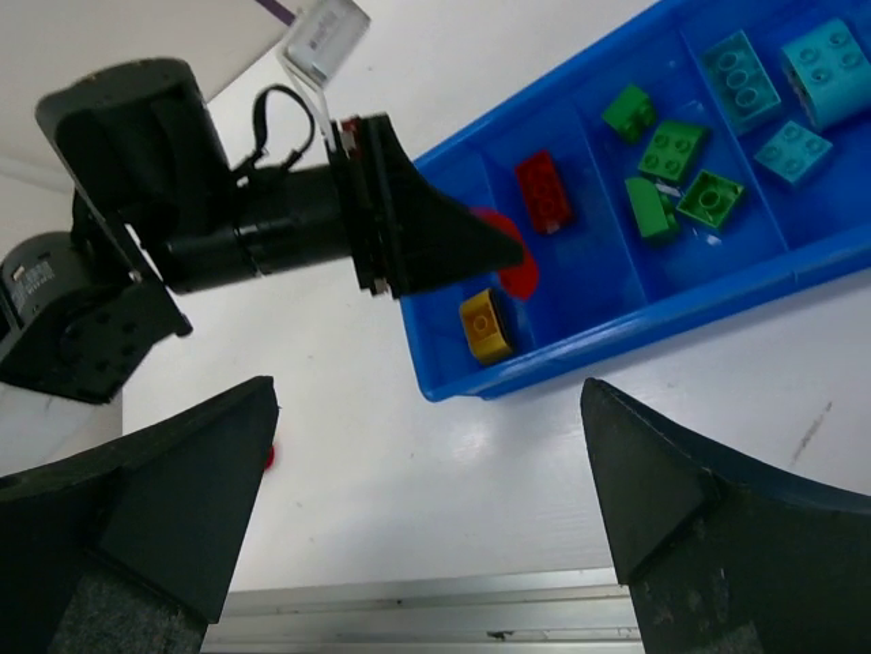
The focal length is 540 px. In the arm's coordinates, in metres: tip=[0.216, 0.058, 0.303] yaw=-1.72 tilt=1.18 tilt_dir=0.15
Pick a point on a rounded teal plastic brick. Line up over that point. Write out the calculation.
Rounded teal plastic brick: at (826, 67)
Going straight down, the gripper lands at: (678, 419)
Offset right in the picture ≈ 0.114 m
Offset up in the picture ≈ 0.206 m
Picture right, in the arm's axes = (cos(yaw), sin(yaw)) = (cos(-1.72), sin(-1.72)) = (-0.149, -0.989)
Picture up, in the arm's axes = (-sin(yaw), cos(yaw)) = (0.989, -0.149)
Move = offset right * picture right + offset up * picture up = 0.114 * (-0.149, -0.989) + 0.206 * (0.989, -0.149) = (0.187, -0.143) m
Goal = tip + move = (0.216, 0.058) + (0.187, -0.143) = (0.403, -0.085) m
Length of the move = sqrt(0.187^2 + (-0.143)^2) = 0.235 m
Lined up before the move (within 0.02 m)? 0.235 >= 0.02, so no
